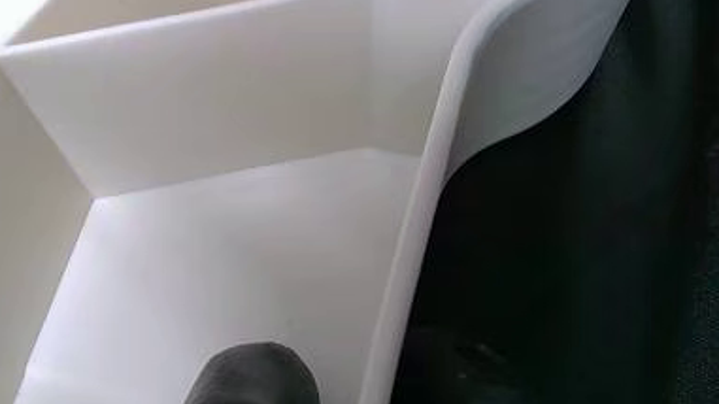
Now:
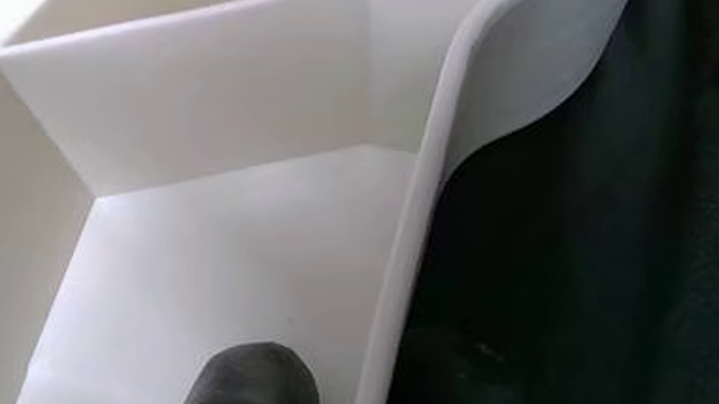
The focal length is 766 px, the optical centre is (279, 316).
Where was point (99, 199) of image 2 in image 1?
[98, 200]
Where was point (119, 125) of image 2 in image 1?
[118, 129]
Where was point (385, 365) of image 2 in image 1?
[389, 367]
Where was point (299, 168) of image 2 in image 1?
[296, 175]
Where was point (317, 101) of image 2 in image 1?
[316, 107]
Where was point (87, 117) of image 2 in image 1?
[86, 121]
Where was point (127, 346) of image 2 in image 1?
[123, 350]
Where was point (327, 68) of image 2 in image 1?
[326, 75]
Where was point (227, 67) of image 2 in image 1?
[227, 72]
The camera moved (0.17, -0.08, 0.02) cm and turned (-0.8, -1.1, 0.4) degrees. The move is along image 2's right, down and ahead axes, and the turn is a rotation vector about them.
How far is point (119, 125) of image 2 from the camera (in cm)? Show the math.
Match in image 1: (118, 129)
Lens distortion: small
Corrected for the turn = (118, 129) rotated by (0.8, 1.1, -0.4) degrees = (131, 119)
Shift in x = 131 − 119 = 12 px
Pixels from centre = 131 − 279 = -148 px
Depth = (focal length × move right − pixels from centre × move ahead) ÷ shift = (766 × 0.17 − (-148) × 0.02) ÷ 12 = (130.22 − (-2.96)) ÷ 12 = 133.18 ÷ 12 = 11.1 cm
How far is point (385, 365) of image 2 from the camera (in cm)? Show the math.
Match in image 1: (389, 367)
Lens distortion: small
Corrected for the turn = (389, 367) rotated by (0.8, 1.1, -0.4) degrees = (404, 356)
Shift in x = 404 − 385 = 19 px
Pixels from centre = 404 − 279 = 125 px
Depth = (focal length × move right − pixels from centre × move ahead) ÷ shift = (766 × 0.17 − 125 × 0.02) ÷ 19 = (130.22 − 2.5) ÷ 19 = 127.72 ÷ 19 = 6.7 cm
